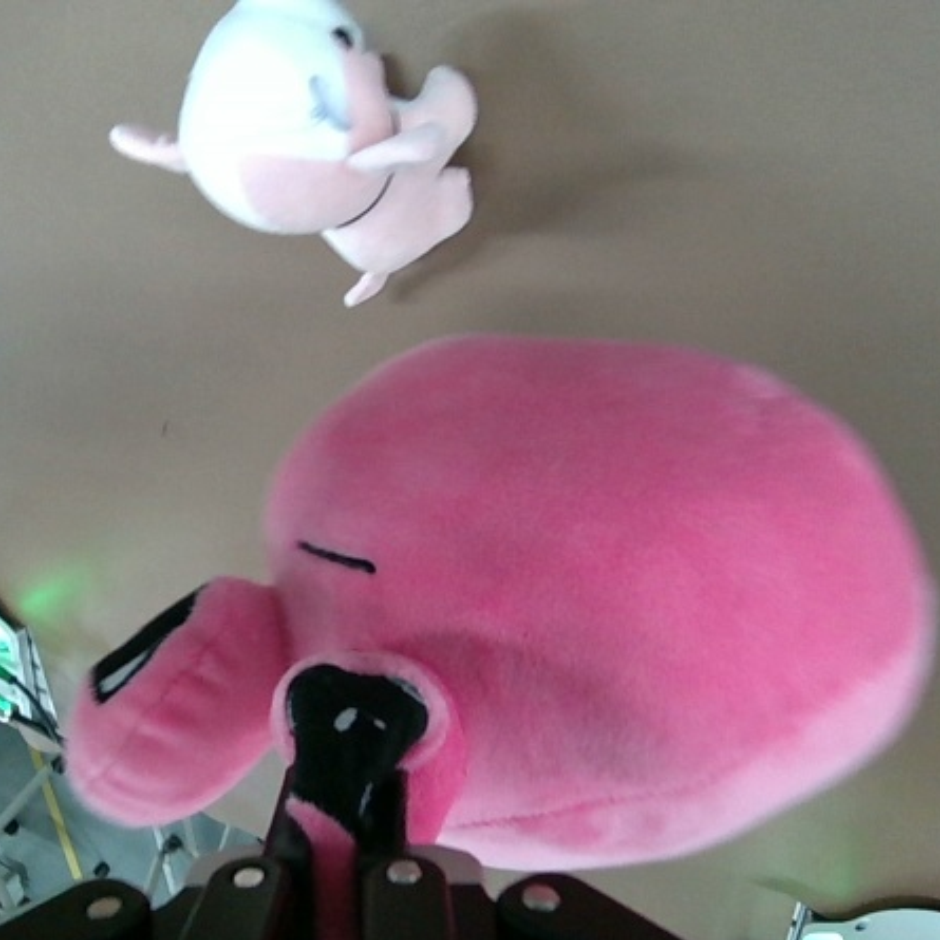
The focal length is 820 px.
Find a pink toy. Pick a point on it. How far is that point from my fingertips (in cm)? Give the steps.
Where the fingertips would meet: pixel (346, 808), depth ~ 16.4 cm
Pink toy: pixel (298, 142), depth ~ 36.4 cm
Forward = object depth - fingertip depth = 36.4 - 16.4 = 20.0 cm
Right of the fingertips ~ -3.4 cm
Down from the fingertips ~ -22.4 cm
Distance = sqrt(forward**2 + right**2 + down**2) = sqrt(20.0**2 + (-3.4)**2 + (-22.4)**2) = 30.2 cm
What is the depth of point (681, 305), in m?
0.475
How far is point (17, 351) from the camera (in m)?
0.767
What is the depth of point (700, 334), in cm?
47.7
